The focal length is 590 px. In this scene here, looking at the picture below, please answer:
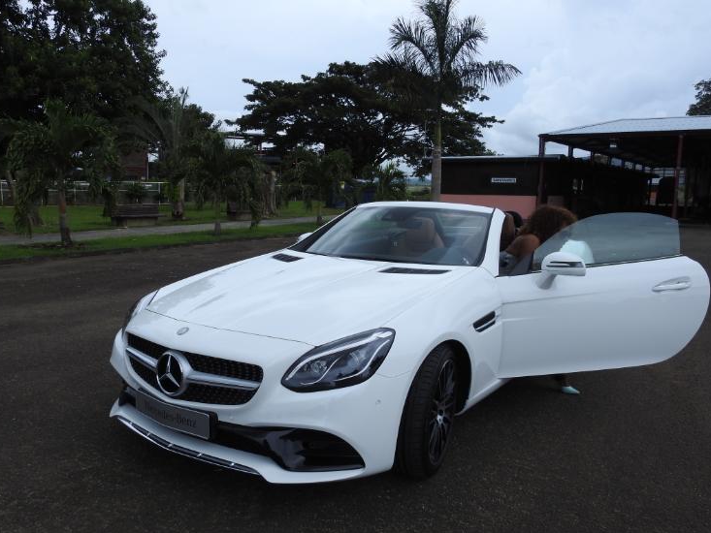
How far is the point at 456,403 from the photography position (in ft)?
10.7

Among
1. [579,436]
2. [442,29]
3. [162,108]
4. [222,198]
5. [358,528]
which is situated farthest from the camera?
[162,108]

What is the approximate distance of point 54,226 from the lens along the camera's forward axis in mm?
17819

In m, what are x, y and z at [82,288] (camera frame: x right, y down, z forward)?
(-3.87, 0.31, 8.35)

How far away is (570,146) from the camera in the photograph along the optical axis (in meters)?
30.6

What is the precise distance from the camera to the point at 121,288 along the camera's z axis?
838 centimetres

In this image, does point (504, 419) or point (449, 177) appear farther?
point (449, 177)

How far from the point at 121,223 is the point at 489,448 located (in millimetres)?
17740

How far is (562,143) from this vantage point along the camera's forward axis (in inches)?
1138

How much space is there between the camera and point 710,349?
5754mm

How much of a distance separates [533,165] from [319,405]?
25.7 metres

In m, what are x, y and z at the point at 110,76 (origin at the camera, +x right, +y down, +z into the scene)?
(-11.81, -9.17, 28.44)

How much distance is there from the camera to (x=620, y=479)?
10.2ft

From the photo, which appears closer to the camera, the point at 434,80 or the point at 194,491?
the point at 194,491

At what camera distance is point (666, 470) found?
10.5 ft

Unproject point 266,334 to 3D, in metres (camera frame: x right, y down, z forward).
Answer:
(-0.40, 0.31, 2.65)

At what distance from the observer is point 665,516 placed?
9.02 feet

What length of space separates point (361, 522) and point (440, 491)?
0.49 metres

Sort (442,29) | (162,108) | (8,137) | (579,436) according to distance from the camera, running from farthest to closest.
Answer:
(162,108)
(442,29)
(8,137)
(579,436)

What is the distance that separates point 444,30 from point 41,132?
14.0 metres

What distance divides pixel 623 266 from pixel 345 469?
2375 millimetres

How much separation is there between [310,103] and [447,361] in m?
40.2

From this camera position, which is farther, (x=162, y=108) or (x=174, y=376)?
(x=162, y=108)
